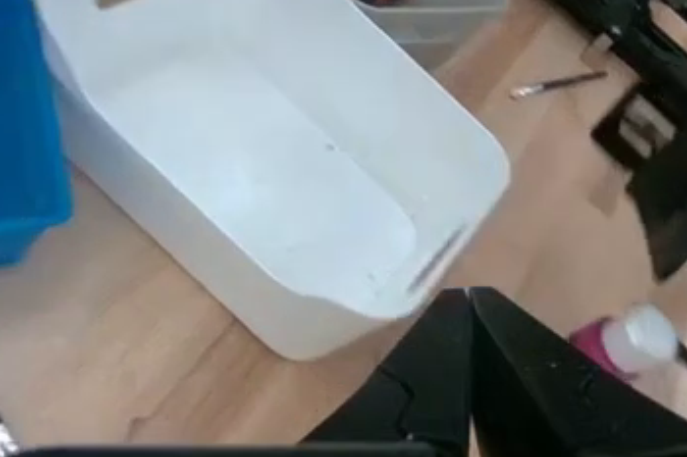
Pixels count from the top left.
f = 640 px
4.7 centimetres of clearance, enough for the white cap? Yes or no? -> yes
